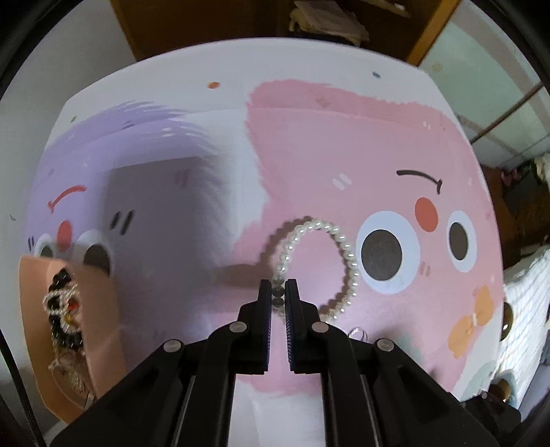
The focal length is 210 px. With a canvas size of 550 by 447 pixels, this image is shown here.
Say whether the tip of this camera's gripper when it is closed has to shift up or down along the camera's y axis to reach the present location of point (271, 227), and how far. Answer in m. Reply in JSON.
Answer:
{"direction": "up", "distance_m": 0.039}

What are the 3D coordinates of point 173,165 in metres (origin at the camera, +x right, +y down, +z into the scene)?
(-0.086, -0.057, 0.159)

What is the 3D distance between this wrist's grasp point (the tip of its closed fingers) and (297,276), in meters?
0.025

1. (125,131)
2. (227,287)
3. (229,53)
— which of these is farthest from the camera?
(229,53)

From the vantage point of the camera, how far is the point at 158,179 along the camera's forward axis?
0.512ft

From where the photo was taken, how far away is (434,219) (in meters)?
0.166

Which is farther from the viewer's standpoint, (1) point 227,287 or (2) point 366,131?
(2) point 366,131

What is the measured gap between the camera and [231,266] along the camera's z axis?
14.7cm

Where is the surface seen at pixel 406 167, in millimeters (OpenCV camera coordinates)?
(132, -65, 174)

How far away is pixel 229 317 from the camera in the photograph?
14.0 centimetres

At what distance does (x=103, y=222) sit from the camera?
146 millimetres

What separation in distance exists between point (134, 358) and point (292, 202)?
0.609 ft

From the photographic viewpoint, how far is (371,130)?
0.180m

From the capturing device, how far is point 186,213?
0.499ft

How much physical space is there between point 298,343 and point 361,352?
0.076ft

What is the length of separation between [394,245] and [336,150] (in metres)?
0.096

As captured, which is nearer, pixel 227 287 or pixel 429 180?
pixel 227 287

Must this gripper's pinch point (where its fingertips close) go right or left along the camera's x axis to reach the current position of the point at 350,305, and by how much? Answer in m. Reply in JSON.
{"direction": "right", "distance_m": 0.058}

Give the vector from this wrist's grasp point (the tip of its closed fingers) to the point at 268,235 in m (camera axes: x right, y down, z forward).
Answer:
(-0.003, -0.033, 0.022)

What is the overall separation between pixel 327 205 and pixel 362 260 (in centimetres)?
5.1

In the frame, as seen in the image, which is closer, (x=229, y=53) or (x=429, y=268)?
(x=429, y=268)

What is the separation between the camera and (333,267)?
5.95 inches

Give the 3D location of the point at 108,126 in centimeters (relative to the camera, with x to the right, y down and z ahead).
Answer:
(-19.1, -12.3, 16.5)

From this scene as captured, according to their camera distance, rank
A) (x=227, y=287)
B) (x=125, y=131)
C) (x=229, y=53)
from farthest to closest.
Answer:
(x=229, y=53) > (x=125, y=131) > (x=227, y=287)

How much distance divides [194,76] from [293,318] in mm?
259

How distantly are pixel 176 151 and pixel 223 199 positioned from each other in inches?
2.62

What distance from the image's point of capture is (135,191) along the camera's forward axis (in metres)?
0.153
